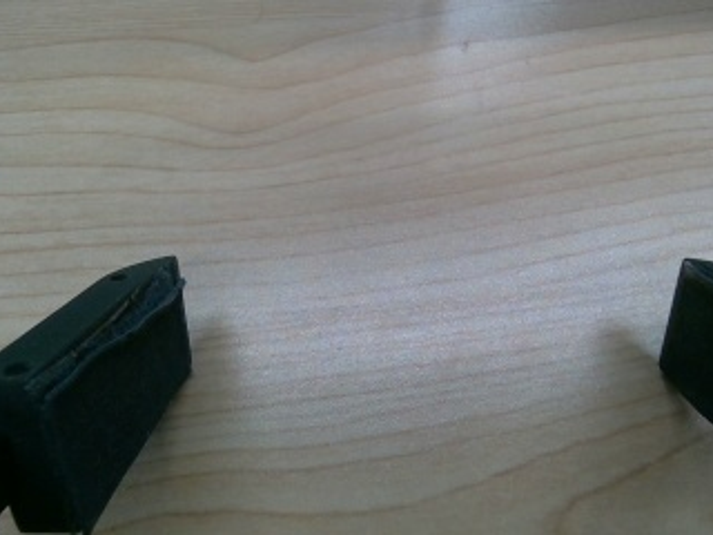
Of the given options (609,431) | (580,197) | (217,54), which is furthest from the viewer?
(217,54)

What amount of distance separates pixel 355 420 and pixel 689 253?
8.3cm

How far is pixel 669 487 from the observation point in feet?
0.28

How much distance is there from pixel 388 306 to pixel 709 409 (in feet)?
0.20

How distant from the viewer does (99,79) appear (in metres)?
0.14

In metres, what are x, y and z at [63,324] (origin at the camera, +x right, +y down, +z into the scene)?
(-0.038, 0.007, 0.065)

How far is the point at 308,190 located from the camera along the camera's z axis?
0.12 metres

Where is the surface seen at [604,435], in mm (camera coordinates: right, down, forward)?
(48, 32, 91)

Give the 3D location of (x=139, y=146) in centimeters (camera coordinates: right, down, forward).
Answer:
(-5.5, -3.1, 12.6)

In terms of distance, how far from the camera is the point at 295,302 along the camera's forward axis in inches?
4.16

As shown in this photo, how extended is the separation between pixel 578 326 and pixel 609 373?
0.036 ft

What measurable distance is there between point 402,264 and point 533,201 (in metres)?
0.04

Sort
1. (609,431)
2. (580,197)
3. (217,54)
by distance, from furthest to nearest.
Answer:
(217,54)
(580,197)
(609,431)

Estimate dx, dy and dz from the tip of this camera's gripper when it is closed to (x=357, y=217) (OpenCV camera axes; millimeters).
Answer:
(-14, -19, 1)

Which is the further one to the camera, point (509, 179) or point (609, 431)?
point (509, 179)

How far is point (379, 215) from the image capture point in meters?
0.11

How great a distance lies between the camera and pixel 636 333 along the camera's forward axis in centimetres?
9.9

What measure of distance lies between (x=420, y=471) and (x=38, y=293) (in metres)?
0.09

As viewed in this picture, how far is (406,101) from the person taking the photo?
0.13 meters

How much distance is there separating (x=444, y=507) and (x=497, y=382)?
0.084ft

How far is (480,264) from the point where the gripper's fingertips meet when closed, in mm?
17

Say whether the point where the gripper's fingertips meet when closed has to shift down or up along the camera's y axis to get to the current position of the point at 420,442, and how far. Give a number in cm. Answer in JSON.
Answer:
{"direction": "down", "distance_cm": 2.6}

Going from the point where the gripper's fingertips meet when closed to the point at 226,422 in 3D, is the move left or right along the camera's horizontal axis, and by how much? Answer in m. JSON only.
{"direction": "left", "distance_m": 0.039}

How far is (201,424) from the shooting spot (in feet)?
0.31

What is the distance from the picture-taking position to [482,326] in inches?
3.99
